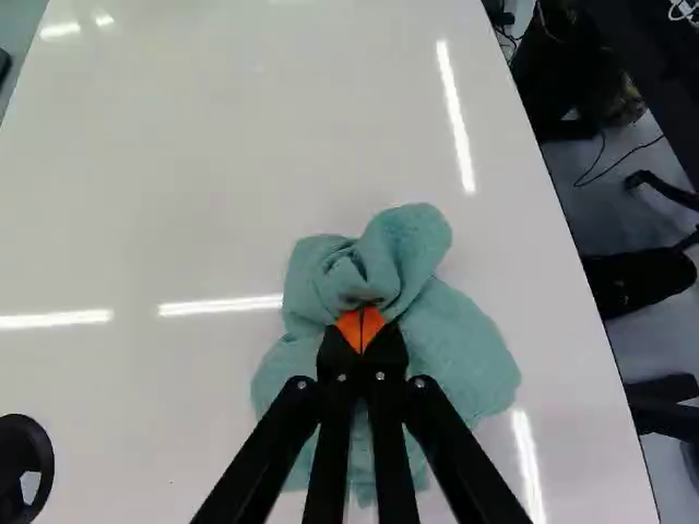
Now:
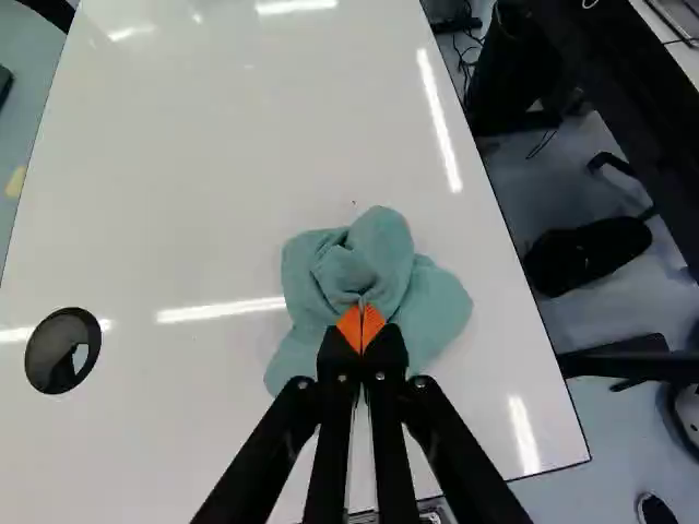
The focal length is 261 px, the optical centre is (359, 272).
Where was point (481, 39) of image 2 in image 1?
[516, 38]
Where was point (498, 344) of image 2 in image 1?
[588, 509]
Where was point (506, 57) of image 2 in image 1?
[547, 60]
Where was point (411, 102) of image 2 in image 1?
[471, 137]
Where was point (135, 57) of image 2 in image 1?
[113, 58]
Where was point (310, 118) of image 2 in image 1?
[337, 155]
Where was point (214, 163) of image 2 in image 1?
[206, 216]
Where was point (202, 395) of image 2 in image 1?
out of view
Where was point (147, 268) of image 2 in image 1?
[110, 370]
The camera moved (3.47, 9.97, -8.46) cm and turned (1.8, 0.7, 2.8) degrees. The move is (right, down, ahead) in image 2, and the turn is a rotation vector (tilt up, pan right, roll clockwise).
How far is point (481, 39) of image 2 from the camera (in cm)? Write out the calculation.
Match in image 1: (516, 38)
Lens distortion: too large to triangulate
Depth ≈ 147.3 cm
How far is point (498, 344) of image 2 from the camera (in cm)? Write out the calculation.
Match in image 1: (588, 509)
Lens distortion: too large to triangulate
Depth ≈ 26.3 cm
